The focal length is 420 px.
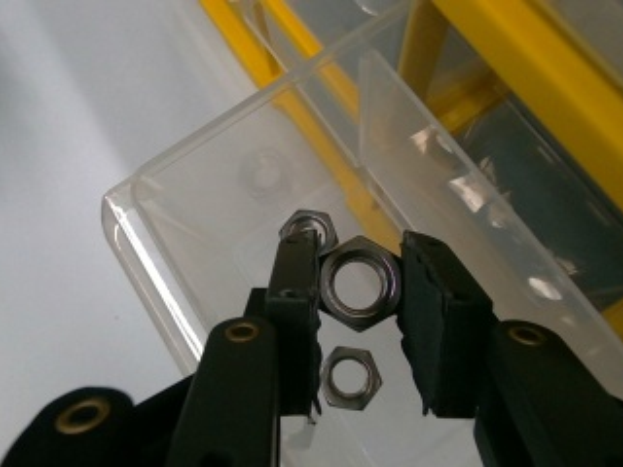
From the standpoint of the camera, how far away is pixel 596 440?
48 millimetres

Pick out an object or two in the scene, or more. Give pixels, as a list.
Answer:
- clear drawer (199,234)

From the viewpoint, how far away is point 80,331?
291 mm

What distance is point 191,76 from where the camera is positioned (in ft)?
1.102

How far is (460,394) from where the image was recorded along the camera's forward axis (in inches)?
2.96

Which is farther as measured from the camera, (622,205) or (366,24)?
(366,24)

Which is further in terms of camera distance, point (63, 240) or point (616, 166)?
point (63, 240)

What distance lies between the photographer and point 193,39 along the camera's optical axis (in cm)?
34.5

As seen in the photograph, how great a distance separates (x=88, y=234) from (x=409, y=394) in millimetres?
250

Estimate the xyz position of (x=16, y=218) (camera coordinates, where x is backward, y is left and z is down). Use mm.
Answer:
(-317, 221, -11)

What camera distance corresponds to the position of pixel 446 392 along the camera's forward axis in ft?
0.246

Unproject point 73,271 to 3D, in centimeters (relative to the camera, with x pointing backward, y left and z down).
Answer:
(-30.3, 17.0, 2.7)

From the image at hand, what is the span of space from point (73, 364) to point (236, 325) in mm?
271

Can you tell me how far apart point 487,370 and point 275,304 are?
3.8cm

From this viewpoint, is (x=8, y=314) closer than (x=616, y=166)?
No

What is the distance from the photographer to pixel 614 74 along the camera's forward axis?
0.076m

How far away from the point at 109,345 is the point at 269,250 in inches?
4.94

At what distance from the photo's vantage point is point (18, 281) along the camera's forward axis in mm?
305
